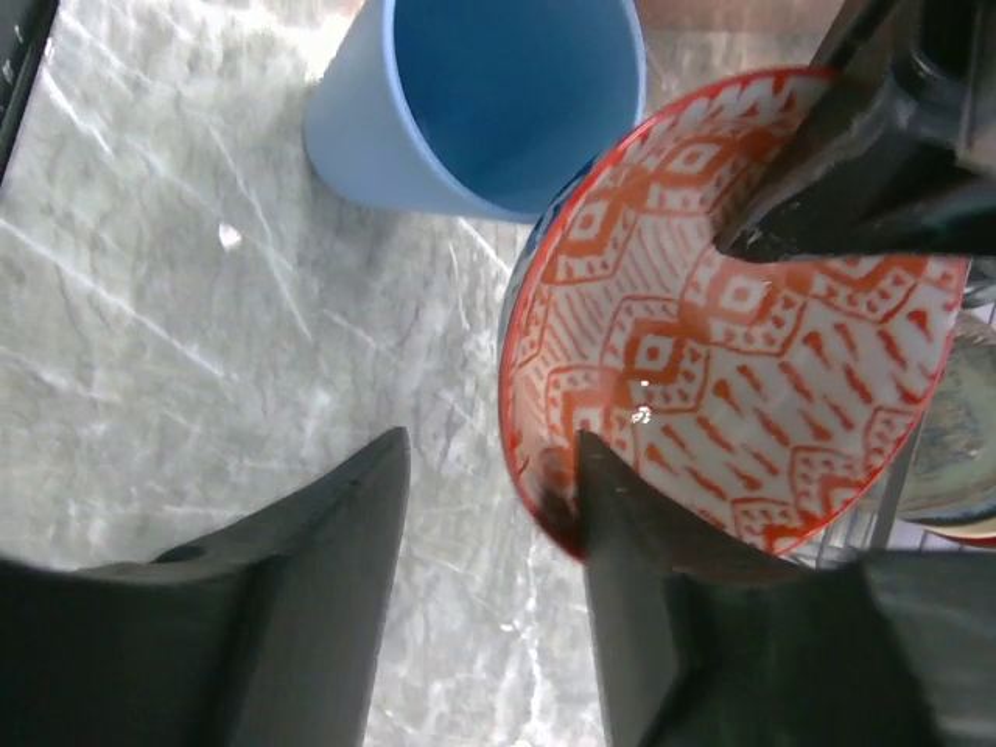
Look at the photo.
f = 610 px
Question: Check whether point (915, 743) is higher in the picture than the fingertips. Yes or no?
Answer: no

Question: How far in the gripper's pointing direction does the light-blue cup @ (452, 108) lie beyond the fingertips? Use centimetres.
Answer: 17.7 centimetres

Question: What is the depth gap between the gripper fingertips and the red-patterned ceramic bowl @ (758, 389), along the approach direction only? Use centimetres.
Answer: 2.9 centimetres

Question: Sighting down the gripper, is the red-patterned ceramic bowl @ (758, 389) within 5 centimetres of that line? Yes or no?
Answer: no

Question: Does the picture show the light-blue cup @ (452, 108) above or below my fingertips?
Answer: above

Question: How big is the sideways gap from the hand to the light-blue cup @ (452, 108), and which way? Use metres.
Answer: 0.021 metres to the left

